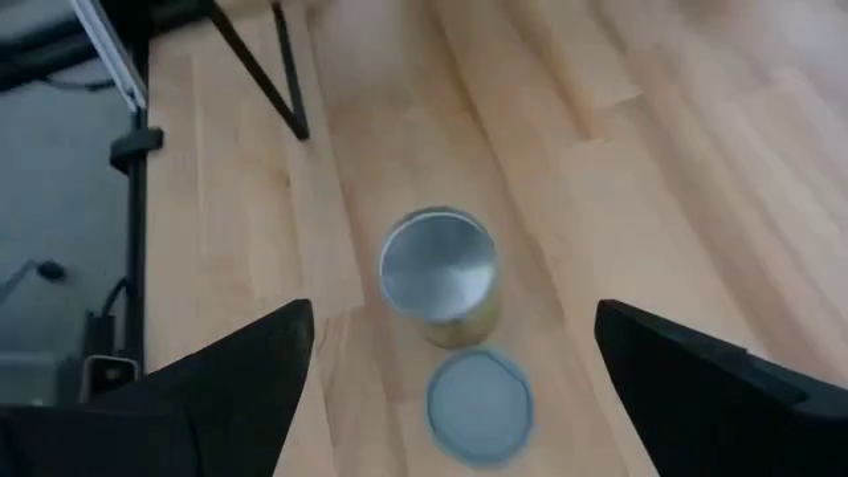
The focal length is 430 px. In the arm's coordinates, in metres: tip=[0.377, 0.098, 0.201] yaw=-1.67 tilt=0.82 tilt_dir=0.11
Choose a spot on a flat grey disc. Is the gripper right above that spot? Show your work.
Flat grey disc: pixel (480, 395)
Where the gripper would land: (495, 386)
Error right in the image ≈ -0.009 m
Error up in the image ≈ -0.005 m
Image right, in the arm's axes = (cos(yaw), sin(yaw)) = (cos(-1.67), sin(-1.67)) = (-0.099, -0.995)
Image up, in the arm's axes = (-sin(yaw), cos(yaw)) = (0.995, -0.099)
Move = error right × image right + error up × image up = -0.009 × (-0.099, -0.995) + (-0.005) × (0.995, -0.099) = (-0.004, 0.009) m
New position = tip + move = (0.377, 0.098) + (-0.004, 0.009) = (0.373, 0.107) m
Length of the move = √((-0.004)² + 0.009²) = 0.010 m
Lined up (within 0.02 m)? 0.010 < 0.02, so yes
